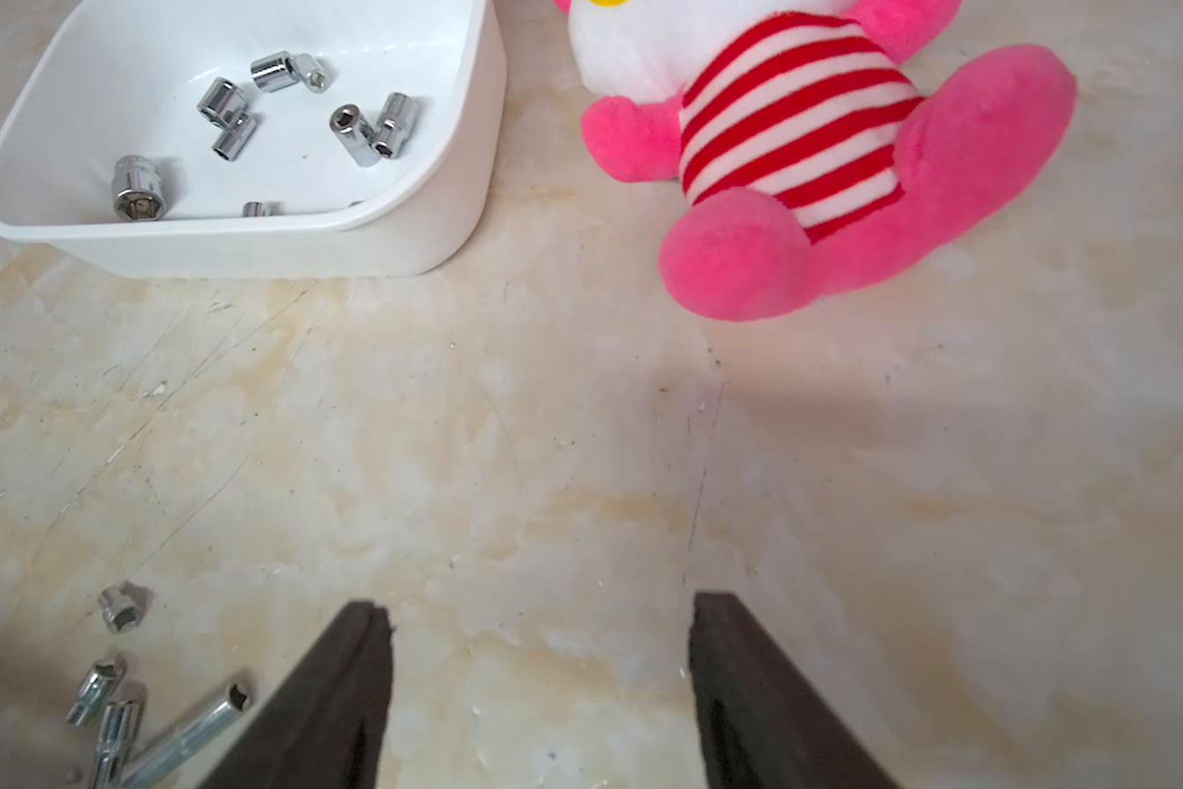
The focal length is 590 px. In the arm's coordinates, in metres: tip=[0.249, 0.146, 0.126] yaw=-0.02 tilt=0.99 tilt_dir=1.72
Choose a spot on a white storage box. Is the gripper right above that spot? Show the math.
White storage box: pixel (270, 248)
Spot straight below the gripper: (621, 653)
Offset right in the picture ≈ -0.129 m
Offset up in the picture ≈ 0.135 m
Picture right, in the arm's axes = (cos(yaw), sin(yaw)) = (cos(-0.02), sin(-0.02)) = (1.000, -0.020)
Picture up, in the arm's axes = (-sin(yaw), cos(yaw)) = (0.020, 1.000)
Move = offset right × picture right + offset up × picture up = -0.129 × (1.000, -0.020) + 0.135 × (0.020, 1.000) = (-0.126, 0.138) m
Goal = tip + move = (0.249, 0.146) + (-0.126, 0.138) = (0.123, 0.284) m
Distance to move = √((-0.126)² + 0.138²) = 0.187 m
Lined up (within 0.02 m)? 0.187 ≥ 0.02, so no
